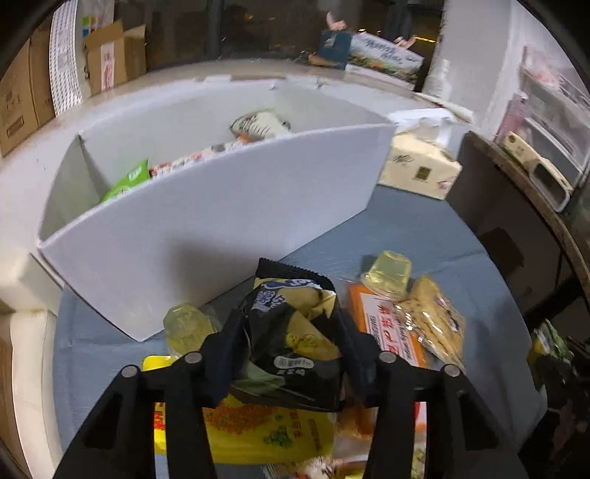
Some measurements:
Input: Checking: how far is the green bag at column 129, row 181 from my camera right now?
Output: 169 millimeters
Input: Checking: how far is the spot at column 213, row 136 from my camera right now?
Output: 267 millimeters
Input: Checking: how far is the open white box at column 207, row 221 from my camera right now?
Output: 116 millimeters
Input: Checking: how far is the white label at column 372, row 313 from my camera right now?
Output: 149 millimeters
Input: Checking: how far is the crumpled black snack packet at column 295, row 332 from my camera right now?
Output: 100 millimeters
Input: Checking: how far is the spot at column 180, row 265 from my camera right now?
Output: 123 millimeters
